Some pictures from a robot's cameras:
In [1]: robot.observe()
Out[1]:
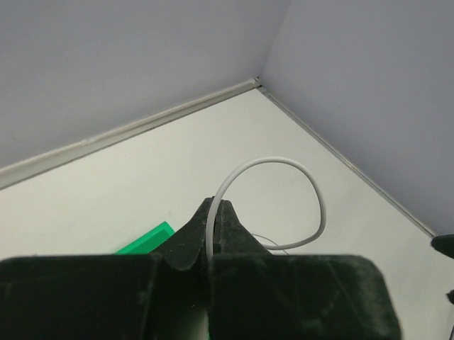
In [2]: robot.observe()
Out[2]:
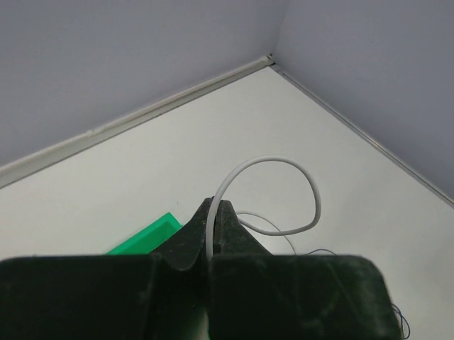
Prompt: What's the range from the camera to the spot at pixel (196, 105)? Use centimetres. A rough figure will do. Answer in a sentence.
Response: I'd say 63 cm.

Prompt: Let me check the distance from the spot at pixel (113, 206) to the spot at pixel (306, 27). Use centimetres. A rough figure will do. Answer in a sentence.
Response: I get 62 cm.

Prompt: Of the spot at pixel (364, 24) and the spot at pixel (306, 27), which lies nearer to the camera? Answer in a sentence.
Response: That would be the spot at pixel (364, 24).

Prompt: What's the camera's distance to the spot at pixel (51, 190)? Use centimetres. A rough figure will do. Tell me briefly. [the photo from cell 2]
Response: Estimated at 46 cm.

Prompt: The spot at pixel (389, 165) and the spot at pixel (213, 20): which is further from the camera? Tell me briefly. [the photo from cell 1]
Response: The spot at pixel (389, 165), I'd say.

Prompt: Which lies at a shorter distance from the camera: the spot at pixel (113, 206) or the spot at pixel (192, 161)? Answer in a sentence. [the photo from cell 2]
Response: The spot at pixel (113, 206) is the nearer one.

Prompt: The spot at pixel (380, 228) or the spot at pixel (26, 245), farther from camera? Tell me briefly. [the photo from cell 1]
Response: the spot at pixel (380, 228)

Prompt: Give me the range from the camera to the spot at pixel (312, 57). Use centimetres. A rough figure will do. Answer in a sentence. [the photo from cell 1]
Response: I'd estimate 73 cm.

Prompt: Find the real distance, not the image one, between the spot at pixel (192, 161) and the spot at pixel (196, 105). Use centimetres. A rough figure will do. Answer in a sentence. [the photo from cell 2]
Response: My estimate is 16 cm.

